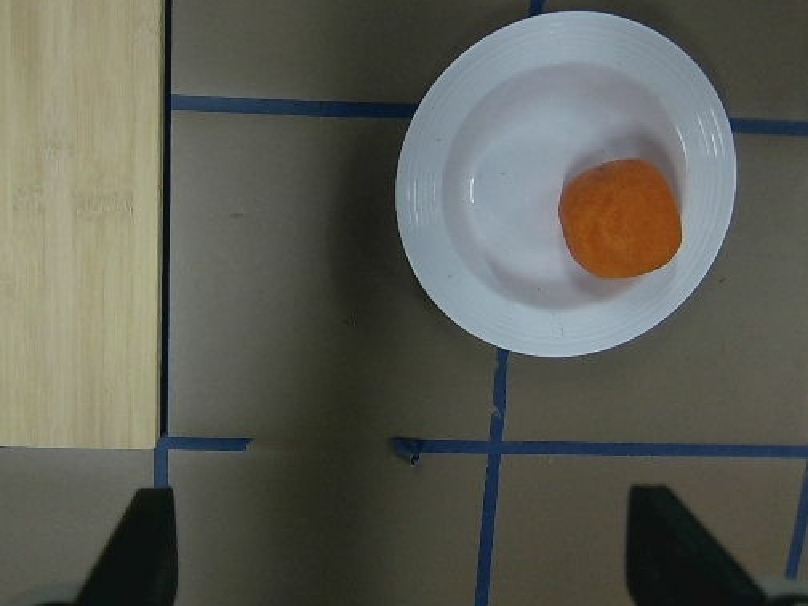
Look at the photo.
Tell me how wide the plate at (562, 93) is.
approx. 22.2cm

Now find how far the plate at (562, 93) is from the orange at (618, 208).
approx. 8.6cm

